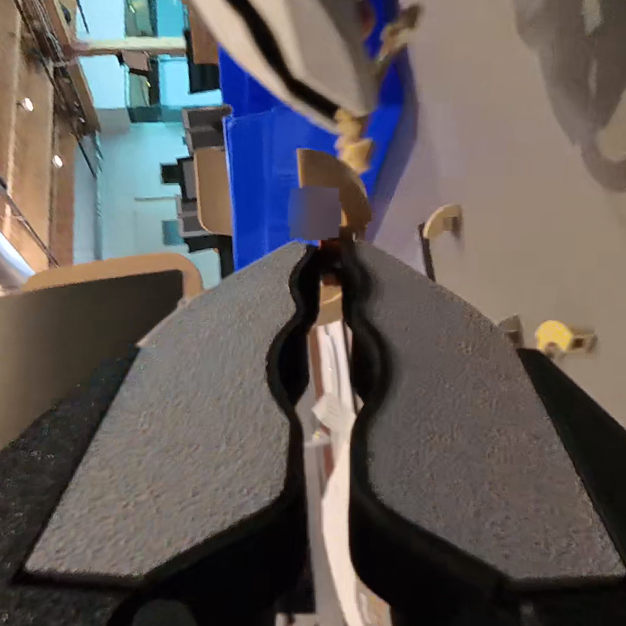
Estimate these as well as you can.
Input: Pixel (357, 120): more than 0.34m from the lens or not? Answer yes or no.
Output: No.
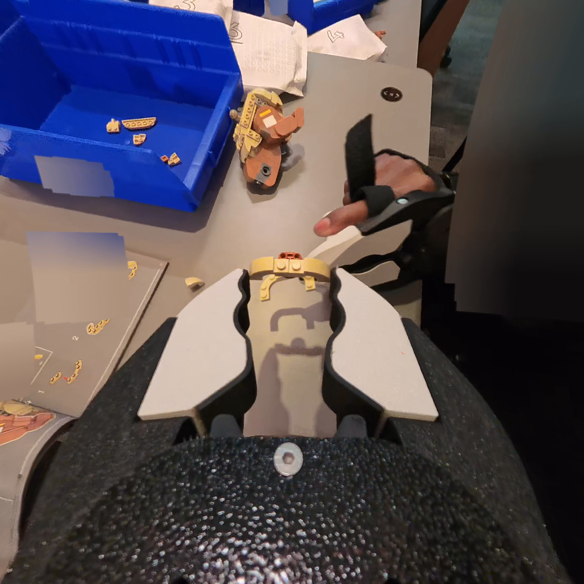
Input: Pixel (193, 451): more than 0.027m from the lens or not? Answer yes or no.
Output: Yes.
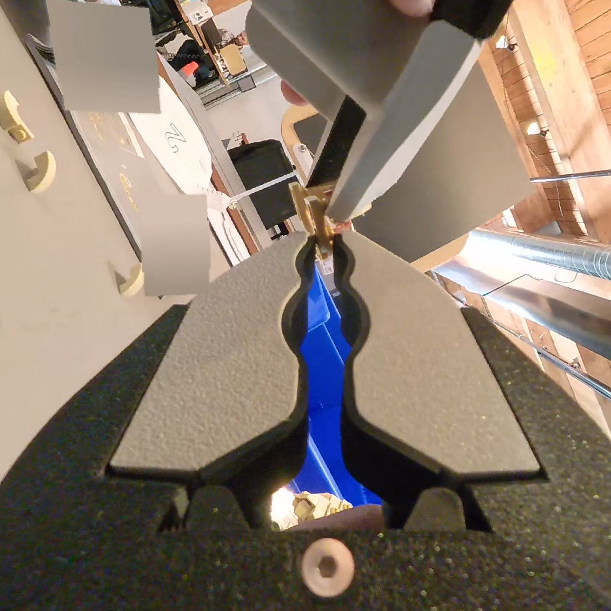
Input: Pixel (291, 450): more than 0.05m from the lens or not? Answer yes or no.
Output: Yes.
